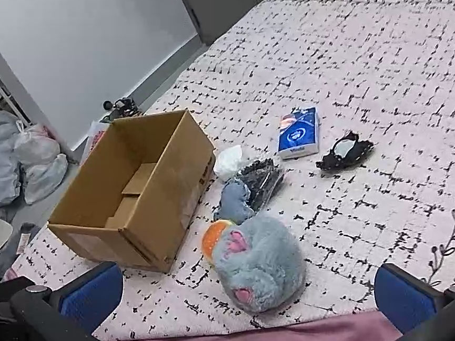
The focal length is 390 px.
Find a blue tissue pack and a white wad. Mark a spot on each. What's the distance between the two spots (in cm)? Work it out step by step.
Blue tissue pack: at (299, 133), depth ≈ 50.4 cm
White wad: at (228, 158), depth ≈ 52.7 cm
Gap across the image ≈ 9.8 cm
Depth gap = 52.7 - 50.4 = 2.3 cm
Total distance = √(gap across the image² + depth gap²) = √(9.8² + 2.3²) = 10.1 cm
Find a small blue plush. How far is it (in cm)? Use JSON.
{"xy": [234, 200], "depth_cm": 45.6}
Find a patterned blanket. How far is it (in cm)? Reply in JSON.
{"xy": [393, 76], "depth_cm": 54.9}
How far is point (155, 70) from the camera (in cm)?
182.0
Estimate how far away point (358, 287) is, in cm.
34.7
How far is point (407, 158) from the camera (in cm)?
42.1
